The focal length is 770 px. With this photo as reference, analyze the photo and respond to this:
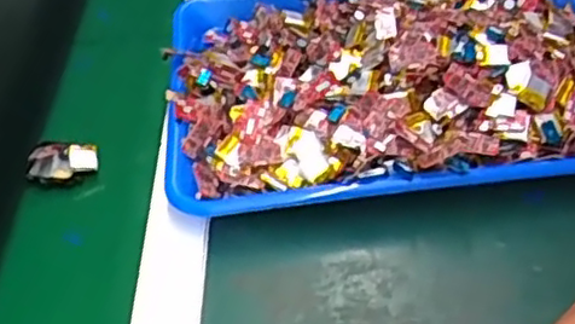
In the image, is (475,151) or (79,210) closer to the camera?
(475,151)

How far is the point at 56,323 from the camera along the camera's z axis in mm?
481

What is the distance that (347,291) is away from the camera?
0.465 meters

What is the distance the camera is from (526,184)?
0.488 m

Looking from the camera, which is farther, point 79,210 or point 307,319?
point 79,210

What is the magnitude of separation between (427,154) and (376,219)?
2.08 inches

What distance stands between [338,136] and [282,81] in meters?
0.067

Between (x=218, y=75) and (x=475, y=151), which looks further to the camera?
(x=218, y=75)

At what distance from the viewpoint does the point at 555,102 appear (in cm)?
49.0

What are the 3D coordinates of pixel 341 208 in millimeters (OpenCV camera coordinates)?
(34, 30, 488)

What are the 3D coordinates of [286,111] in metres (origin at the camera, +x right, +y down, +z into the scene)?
(0.000, -0.033, 0.513)

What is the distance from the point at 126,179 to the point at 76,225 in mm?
50

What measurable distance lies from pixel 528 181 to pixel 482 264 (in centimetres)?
6.2

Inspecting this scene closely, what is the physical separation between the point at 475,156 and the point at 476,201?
29 mm

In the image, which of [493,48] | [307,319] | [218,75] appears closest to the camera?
[307,319]

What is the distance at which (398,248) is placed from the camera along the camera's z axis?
0.487 metres

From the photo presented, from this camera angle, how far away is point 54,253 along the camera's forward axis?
0.517 metres

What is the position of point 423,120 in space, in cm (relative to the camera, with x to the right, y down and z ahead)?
(8.9, -2.7, 49.7)

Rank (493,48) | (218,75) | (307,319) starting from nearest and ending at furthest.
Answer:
(307,319) → (493,48) → (218,75)

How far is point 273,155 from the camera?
51.0cm

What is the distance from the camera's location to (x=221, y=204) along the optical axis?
0.486m

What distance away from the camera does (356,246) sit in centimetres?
49.3

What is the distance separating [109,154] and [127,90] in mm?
80
